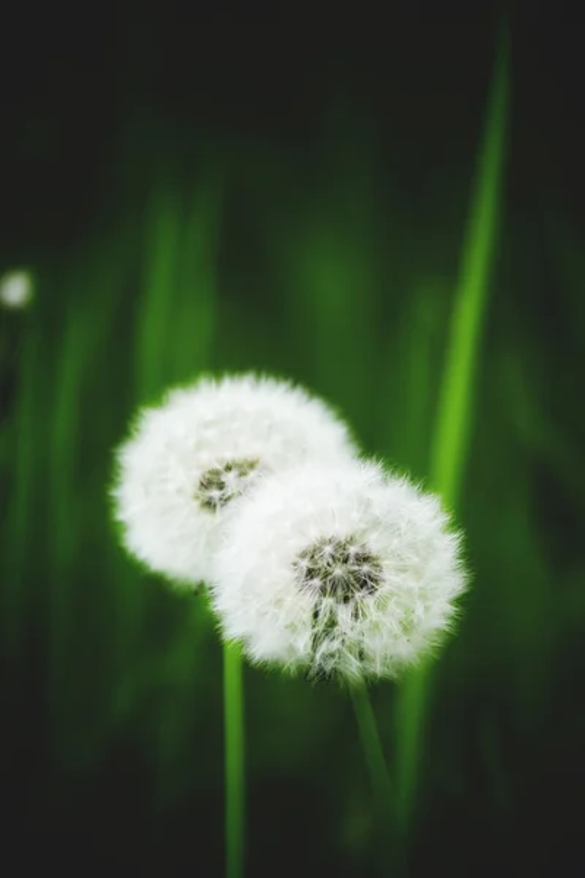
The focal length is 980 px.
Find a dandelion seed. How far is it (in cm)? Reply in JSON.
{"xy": [337, 572], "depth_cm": 15.9}
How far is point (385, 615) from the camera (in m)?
0.157
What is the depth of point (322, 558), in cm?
16.0
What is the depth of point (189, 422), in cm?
19.5
